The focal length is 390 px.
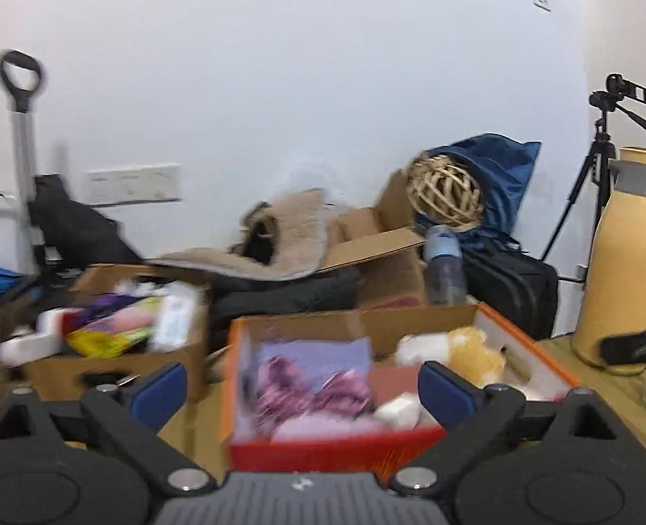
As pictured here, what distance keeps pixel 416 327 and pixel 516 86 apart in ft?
3.184

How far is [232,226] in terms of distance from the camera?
3.147 ft

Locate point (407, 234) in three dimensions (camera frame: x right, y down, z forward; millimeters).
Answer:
(134, -44, 607)

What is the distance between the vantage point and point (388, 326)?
489 millimetres

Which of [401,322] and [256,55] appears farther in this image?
[256,55]

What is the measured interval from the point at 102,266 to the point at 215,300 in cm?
24.6

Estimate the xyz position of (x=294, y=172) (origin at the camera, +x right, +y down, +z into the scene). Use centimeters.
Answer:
(-7.0, -22.5, 95.5)

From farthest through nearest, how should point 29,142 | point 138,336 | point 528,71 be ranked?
point 528,71 → point 29,142 → point 138,336

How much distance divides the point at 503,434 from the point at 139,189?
3.189 feet

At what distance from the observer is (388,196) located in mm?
789

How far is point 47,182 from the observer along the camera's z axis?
0.642 metres

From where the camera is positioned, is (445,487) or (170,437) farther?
(170,437)

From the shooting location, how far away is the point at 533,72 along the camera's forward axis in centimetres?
103.1

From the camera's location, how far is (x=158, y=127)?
0.851 metres

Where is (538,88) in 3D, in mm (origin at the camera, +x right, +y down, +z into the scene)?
(717, -572, 1050)

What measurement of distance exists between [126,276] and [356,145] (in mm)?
640

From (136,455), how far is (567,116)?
1.480m

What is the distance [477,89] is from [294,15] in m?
0.563

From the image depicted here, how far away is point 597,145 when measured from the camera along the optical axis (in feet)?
2.759

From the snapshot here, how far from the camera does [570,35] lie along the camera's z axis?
102.9 cm

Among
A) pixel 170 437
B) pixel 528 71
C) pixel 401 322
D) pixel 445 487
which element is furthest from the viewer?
pixel 528 71

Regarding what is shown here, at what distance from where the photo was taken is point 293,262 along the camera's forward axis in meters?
0.578

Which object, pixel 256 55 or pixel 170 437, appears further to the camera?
pixel 256 55
